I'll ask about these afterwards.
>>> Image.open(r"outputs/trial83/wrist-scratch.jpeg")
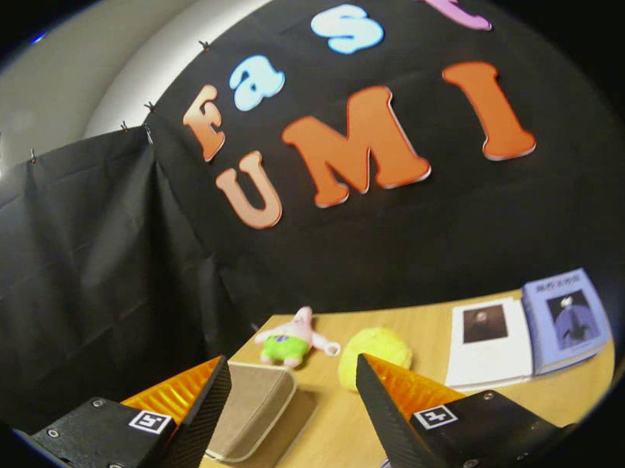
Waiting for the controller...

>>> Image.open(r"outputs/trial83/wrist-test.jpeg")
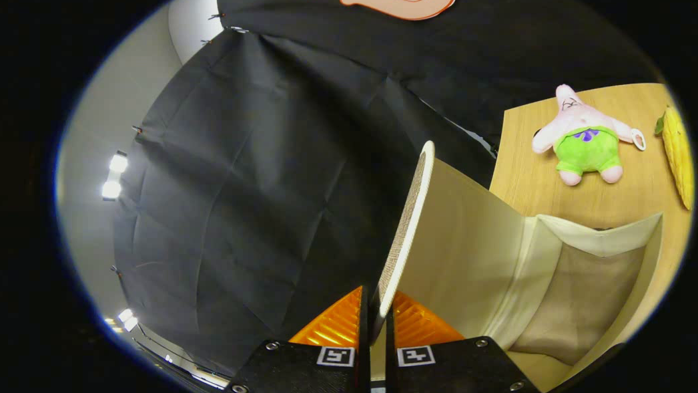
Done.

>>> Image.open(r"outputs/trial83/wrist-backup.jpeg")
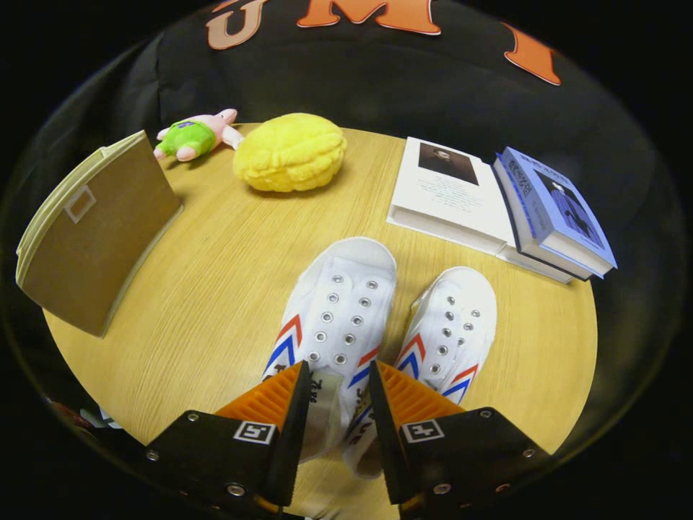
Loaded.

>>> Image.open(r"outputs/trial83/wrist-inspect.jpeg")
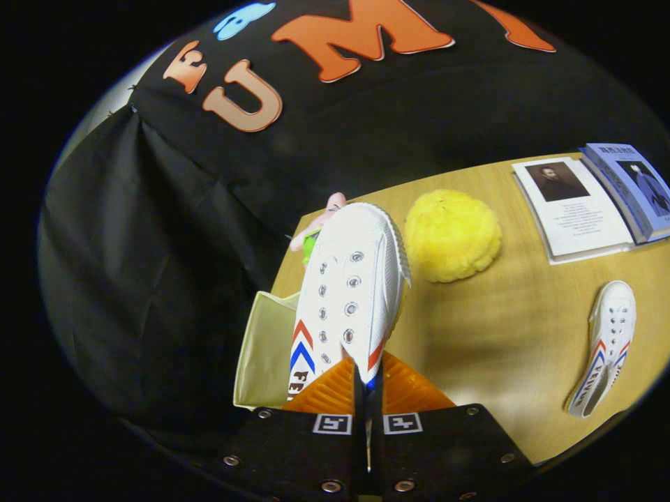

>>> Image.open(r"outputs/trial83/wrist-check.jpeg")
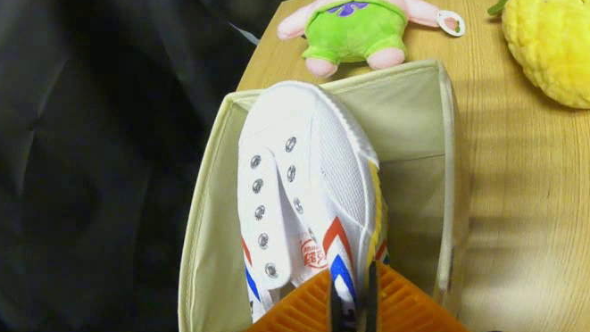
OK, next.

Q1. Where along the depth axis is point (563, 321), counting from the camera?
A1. Its depth is about 17.3 centimetres.

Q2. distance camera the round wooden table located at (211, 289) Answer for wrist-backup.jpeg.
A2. I'd estimate 22.2 centimetres.

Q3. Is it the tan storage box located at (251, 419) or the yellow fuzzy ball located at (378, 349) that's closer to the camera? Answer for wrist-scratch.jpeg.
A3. The tan storage box is the nearer one.

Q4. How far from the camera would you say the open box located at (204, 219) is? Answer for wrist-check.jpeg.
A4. Depth: 27.0 centimetres.

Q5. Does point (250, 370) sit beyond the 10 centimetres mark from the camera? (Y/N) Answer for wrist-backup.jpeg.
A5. Y

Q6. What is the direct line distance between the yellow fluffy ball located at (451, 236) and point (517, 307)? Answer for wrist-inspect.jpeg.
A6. Just about 16.6 centimetres.

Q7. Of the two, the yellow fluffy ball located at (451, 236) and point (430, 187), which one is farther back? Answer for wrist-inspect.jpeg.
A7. point (430, 187)

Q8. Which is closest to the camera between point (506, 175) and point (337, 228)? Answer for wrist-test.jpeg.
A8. Closer: point (506, 175)

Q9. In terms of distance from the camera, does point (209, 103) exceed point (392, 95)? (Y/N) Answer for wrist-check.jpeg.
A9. Y

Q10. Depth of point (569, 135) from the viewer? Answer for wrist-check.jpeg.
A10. Its depth is about 22.2 centimetres.

